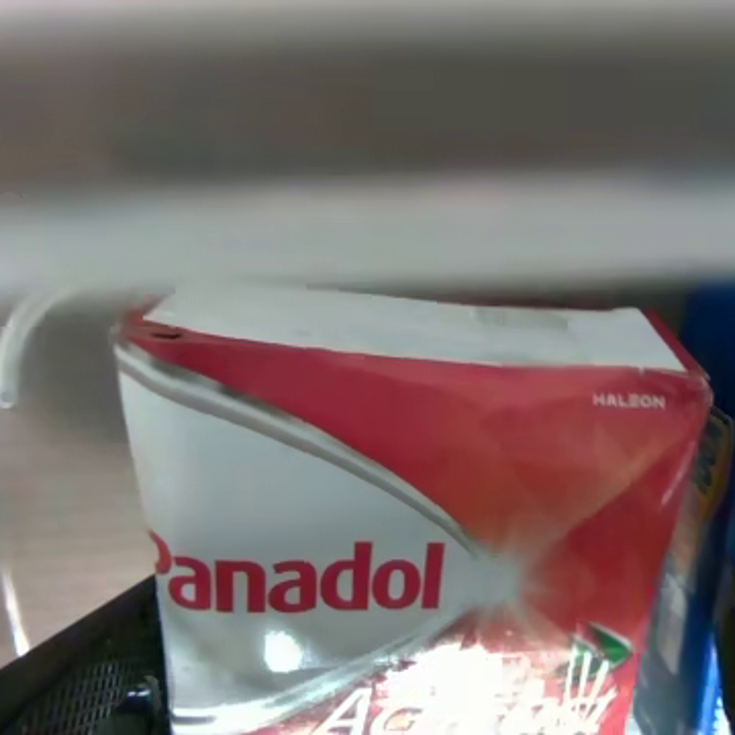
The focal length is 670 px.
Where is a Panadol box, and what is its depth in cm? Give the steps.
Pixel: (397, 511)
Endpoints: (145, 510), (680, 510)
Size in pixels = 680 - 145 = 535 px
True size ≈ 6.2 cm
Depth = focal length · true size / size in pixels = 670 · 6.2 / 535 = 7.8 cm
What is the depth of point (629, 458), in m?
0.08
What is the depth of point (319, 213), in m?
0.11
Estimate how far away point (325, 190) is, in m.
0.11
